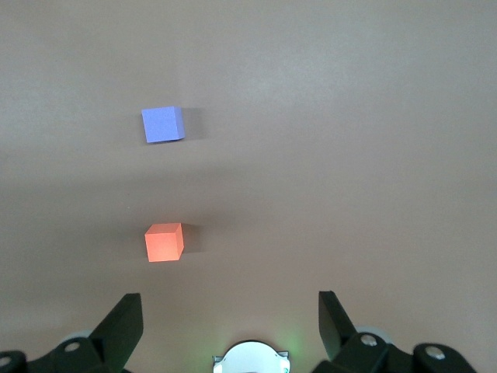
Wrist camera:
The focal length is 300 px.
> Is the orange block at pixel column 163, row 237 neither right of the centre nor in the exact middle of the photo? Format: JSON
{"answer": "yes"}
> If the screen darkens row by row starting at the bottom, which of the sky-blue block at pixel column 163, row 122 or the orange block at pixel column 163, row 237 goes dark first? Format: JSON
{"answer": "the orange block"}
